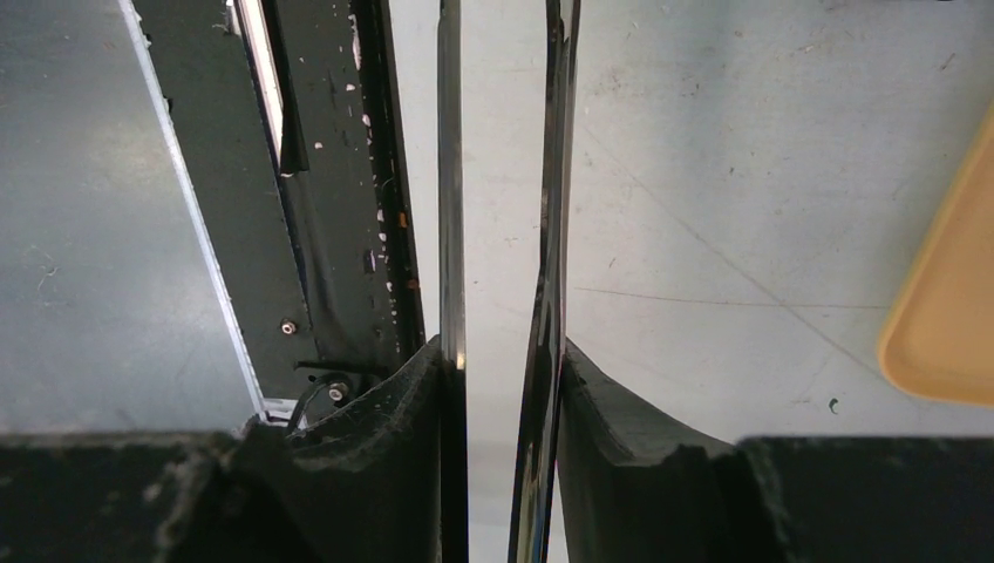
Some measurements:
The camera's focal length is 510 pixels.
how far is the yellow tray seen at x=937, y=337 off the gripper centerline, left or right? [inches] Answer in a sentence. The side-to-side move that centers the gripper on the yellow tray seen at x=937, y=337 is 9.0 in right.
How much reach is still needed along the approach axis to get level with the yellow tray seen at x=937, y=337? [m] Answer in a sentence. Depth-wise, along the approach, the yellow tray seen at x=937, y=337 lies in front of the fingers by 0.063 m.
